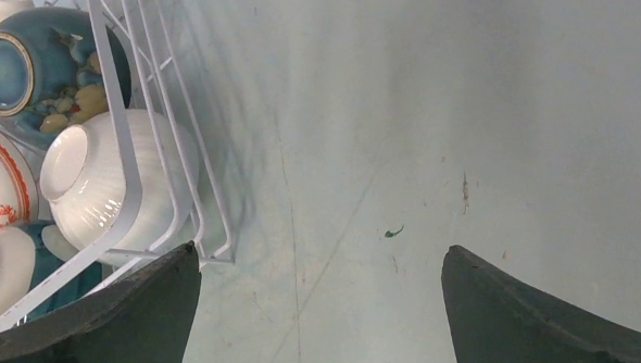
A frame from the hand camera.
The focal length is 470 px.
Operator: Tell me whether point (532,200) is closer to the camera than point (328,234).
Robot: yes
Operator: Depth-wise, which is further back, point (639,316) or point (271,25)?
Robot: point (271,25)
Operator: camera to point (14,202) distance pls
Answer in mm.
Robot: 395
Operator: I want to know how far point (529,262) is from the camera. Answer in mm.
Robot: 228
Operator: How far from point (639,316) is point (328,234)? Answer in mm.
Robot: 166
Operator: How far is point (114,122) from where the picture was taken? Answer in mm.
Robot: 256
